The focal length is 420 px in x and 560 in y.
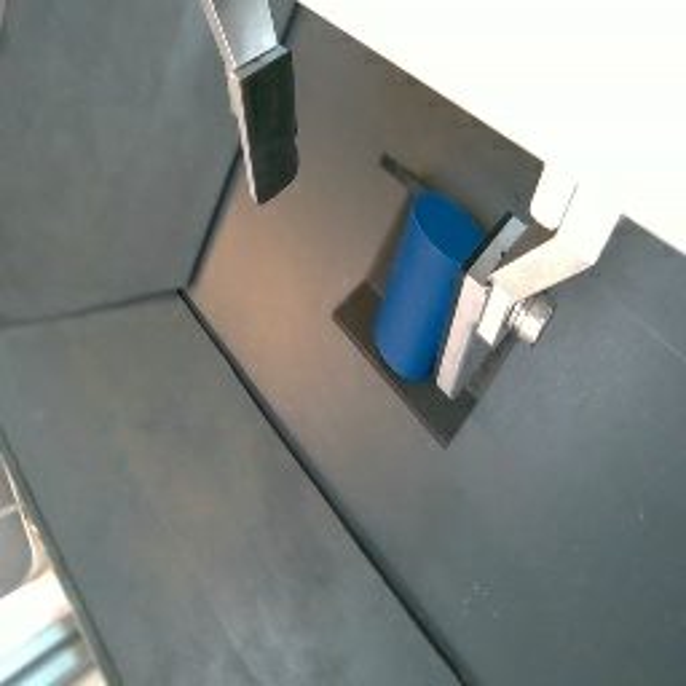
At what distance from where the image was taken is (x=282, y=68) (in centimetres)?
14.4

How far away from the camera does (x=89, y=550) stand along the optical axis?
0.373m

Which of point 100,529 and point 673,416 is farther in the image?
point 100,529

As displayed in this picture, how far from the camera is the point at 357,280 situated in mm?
370

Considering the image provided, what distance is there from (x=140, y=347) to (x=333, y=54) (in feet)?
0.970

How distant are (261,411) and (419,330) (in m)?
0.211

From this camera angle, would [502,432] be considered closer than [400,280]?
No

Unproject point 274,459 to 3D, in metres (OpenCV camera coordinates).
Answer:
(-0.059, 0.085, 0.406)

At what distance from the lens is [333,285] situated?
0.382 m

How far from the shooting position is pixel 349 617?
0.358 m

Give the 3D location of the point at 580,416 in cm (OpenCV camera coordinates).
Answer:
(17.4, 3.9, 29.5)

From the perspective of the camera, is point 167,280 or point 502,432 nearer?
point 502,432

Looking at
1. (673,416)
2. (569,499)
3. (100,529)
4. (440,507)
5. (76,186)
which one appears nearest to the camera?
(673,416)

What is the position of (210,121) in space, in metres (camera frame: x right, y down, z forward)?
(-0.120, -0.159, 0.400)

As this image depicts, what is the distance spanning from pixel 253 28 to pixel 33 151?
37.0 centimetres

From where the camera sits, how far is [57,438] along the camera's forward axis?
410 mm

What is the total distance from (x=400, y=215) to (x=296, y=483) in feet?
0.683

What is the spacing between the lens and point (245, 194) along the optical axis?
16.64 inches

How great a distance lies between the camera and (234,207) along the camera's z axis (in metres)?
0.431

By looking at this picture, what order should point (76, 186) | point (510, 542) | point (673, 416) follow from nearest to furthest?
point (673, 416), point (510, 542), point (76, 186)

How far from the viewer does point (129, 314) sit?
46.2 cm

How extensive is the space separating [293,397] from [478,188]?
22.1cm

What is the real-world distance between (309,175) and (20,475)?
0.350 meters
